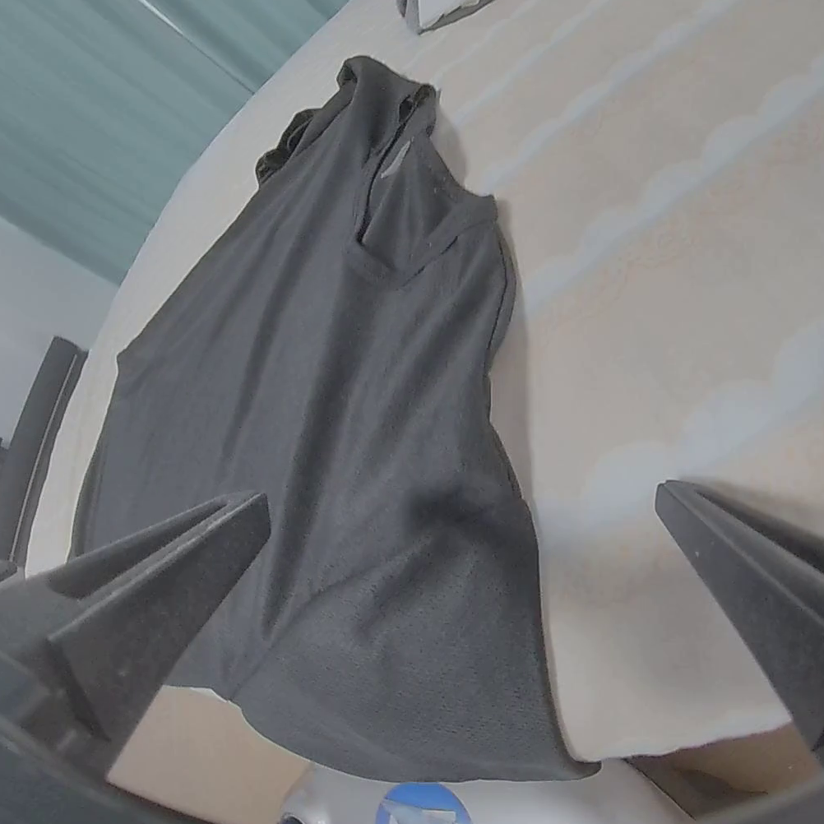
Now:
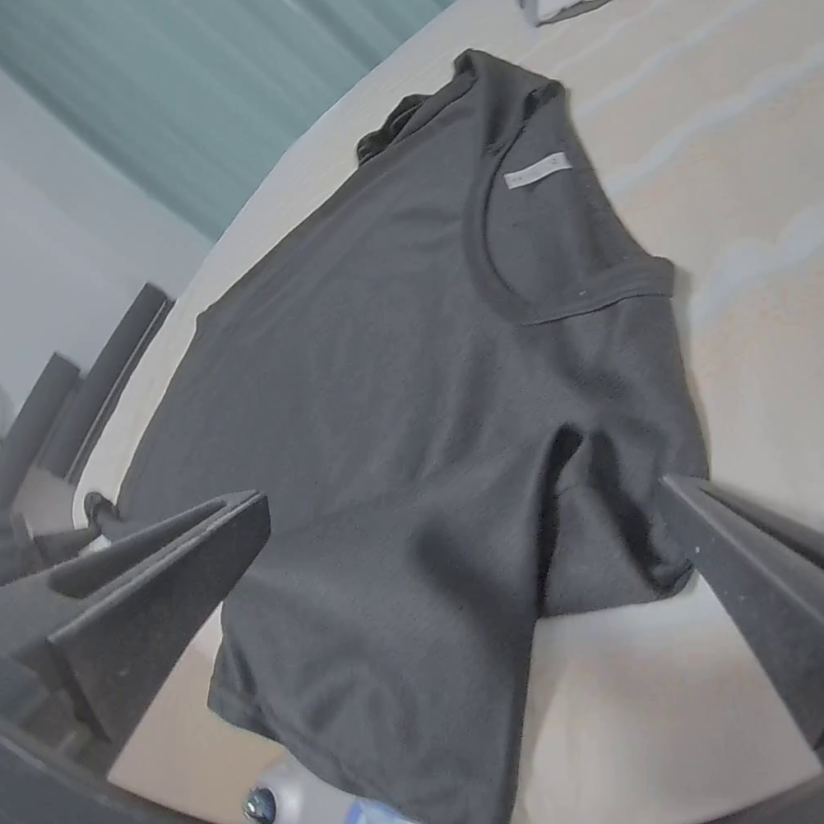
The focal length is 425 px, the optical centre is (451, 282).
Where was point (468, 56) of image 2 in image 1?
[350, 63]
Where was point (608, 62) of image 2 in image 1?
[484, 65]
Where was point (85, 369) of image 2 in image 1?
[7, 438]
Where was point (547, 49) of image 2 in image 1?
[429, 56]
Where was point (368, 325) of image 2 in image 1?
[288, 336]
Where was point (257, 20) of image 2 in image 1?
[141, 48]
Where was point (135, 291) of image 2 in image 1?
[44, 348]
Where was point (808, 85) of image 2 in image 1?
[658, 66]
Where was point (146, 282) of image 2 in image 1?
[54, 337]
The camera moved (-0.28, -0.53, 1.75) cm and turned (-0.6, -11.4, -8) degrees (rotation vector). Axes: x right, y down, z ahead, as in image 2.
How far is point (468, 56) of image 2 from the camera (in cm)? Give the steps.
In image 1: (350, 63)
Lens distortion: too large to triangulate
Depth ≈ 33.7 cm
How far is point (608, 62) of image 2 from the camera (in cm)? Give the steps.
In image 1: (484, 65)
Lens distortion: too large to triangulate
Depth ≈ 24.4 cm
